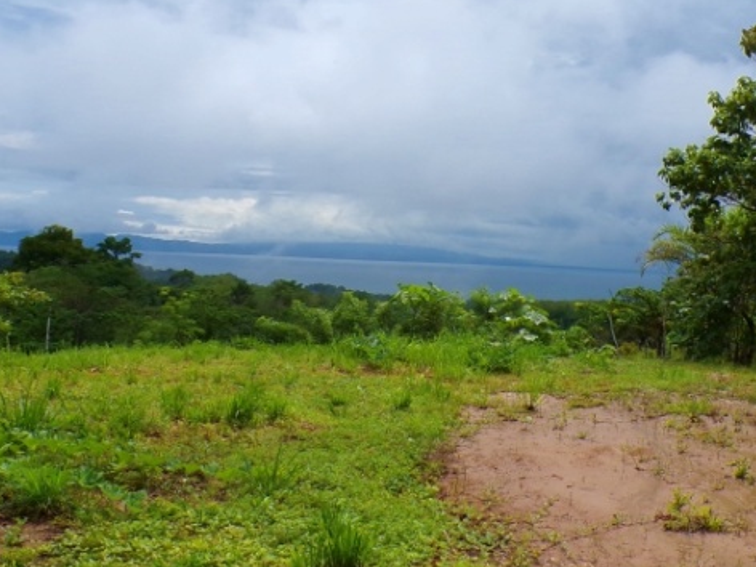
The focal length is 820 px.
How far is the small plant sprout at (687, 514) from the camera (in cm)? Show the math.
Endpoints: (667, 502), (725, 530)
Physical size ≈ 33.0 cm
Apparent size = √((725 - 667)² + (530 - 502)²) = 64 px
Depth = focal length × physical size / apparent size = 820 × 33.0 / 64 = 422.8 cm
